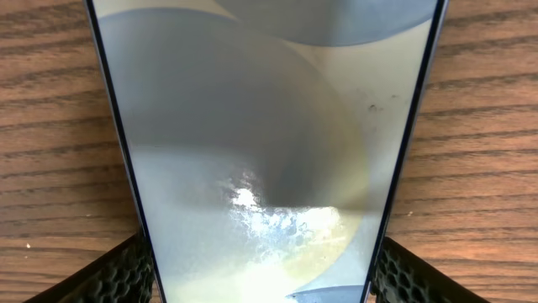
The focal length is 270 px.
jaw tip to the phone near (266,88) distance (m):
0.06
